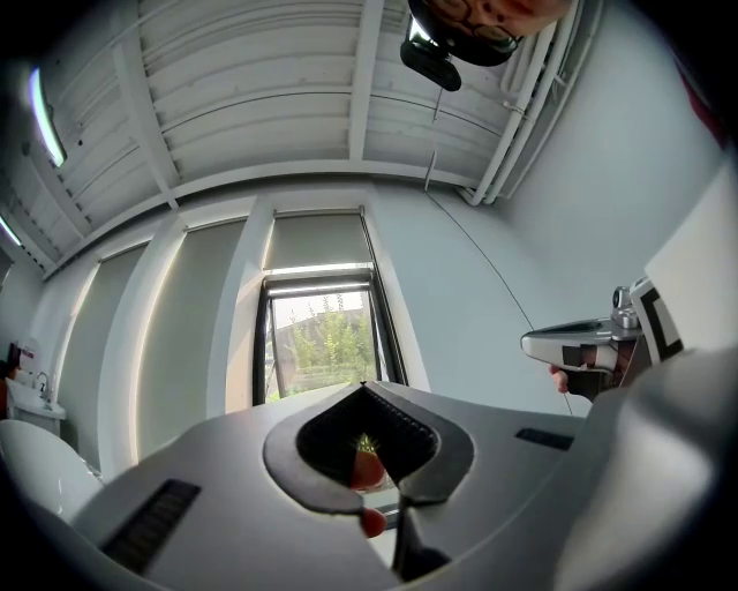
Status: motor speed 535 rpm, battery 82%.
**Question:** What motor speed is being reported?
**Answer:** 535 rpm

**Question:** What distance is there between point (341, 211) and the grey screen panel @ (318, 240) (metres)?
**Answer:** 0.38m

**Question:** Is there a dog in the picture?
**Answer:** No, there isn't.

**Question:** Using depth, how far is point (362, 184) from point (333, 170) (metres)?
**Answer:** 0.27m

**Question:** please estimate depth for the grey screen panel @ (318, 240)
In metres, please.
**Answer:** 1.21m

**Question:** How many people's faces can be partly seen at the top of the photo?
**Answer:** Just one face is partly visible.

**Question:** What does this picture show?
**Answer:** A fisheye view over a grey gripper shows a white room with tall blinds, an open window with greenery outside, and part of a person wearing glasses at the top.

